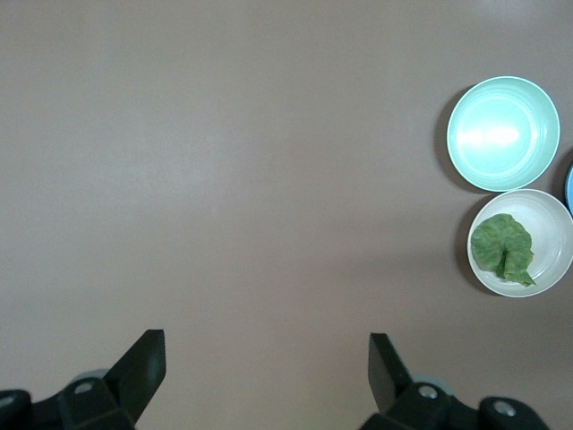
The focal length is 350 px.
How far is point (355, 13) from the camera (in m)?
0.606
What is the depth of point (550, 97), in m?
0.623
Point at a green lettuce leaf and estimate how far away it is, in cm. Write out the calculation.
Pixel: (502, 253)
Edge pixels: (501, 214), (503, 279)
Apparent span = √((503 - 501)² + (279 - 214)²) = 65 px
True span ≈ 12.0 cm
Depth = focal length × true span / apparent span = 350 × 12.0 / 65 = 64.6 cm
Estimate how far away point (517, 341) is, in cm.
66.9
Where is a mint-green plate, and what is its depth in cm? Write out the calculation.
Pixel: (504, 121)
Edge pixels: (503, 76), (503, 191)
Apparent span = 191 - 76 = 115 px
True span ≈ 20.0 cm
Depth = focal length × true span / apparent span = 350 × 20.0 / 115 = 60.9 cm
